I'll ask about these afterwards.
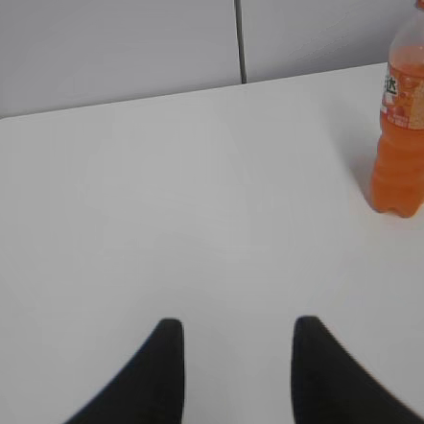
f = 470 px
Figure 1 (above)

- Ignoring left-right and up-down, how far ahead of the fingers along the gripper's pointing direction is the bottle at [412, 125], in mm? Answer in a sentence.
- The approach-axis offset between the TCP and the bottle at [412, 125] is 330mm.
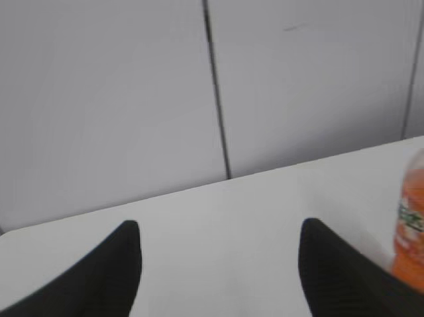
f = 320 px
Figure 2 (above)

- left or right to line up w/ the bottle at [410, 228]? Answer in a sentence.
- The bottle at [410, 228] lies to the gripper's right.
